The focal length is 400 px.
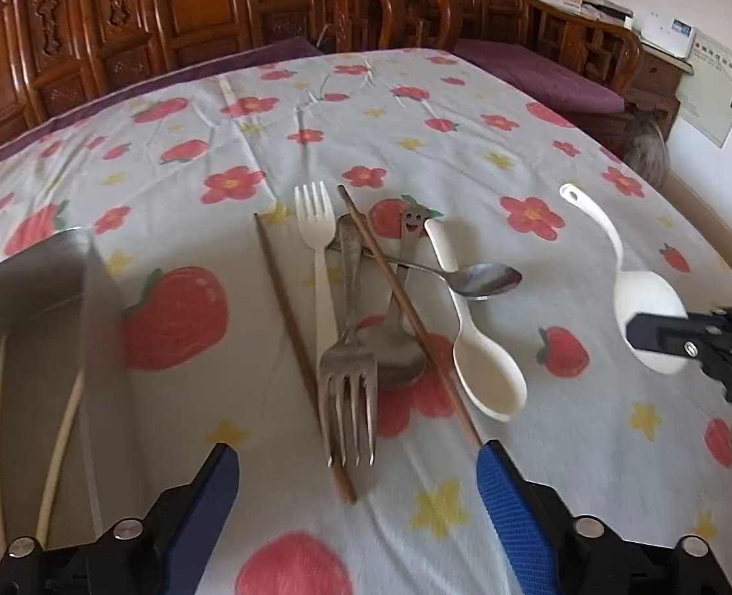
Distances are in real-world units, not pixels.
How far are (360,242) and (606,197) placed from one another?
25.3 centimetres

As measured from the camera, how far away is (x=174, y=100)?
46.5 cm

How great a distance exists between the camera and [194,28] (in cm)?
90.8

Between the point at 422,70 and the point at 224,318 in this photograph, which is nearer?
the point at 224,318

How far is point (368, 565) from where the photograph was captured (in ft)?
0.457

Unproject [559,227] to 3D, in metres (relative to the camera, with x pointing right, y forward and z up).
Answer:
(0.153, 0.291, 0.059)

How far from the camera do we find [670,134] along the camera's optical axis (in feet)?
4.192

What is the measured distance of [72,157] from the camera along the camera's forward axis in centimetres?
38.1

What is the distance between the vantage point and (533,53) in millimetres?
1113

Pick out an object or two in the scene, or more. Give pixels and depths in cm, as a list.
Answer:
- white ladle spoon (630, 292): 17.7 cm
- tablecloth (424, 586): 13.3 cm

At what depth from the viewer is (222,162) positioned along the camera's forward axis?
338 millimetres

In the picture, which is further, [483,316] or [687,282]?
[687,282]

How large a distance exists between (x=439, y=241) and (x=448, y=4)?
67.9cm

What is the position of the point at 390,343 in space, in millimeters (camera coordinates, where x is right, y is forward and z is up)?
(12, 203, -23)

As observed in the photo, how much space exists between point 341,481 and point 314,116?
36.9 cm

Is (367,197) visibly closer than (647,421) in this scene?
No

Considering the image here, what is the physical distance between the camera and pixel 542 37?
3.771ft

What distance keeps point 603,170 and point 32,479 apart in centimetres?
54.9
